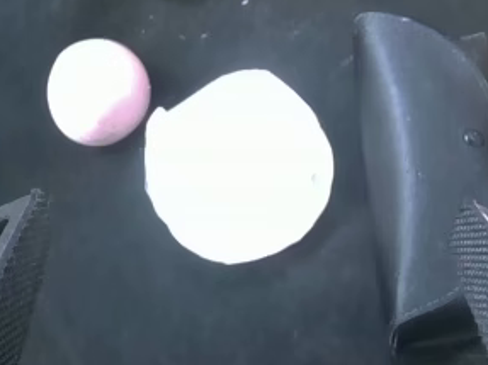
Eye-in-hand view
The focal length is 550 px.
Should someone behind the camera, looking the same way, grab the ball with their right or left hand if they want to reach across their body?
right
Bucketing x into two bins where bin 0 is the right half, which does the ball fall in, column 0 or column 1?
column 1
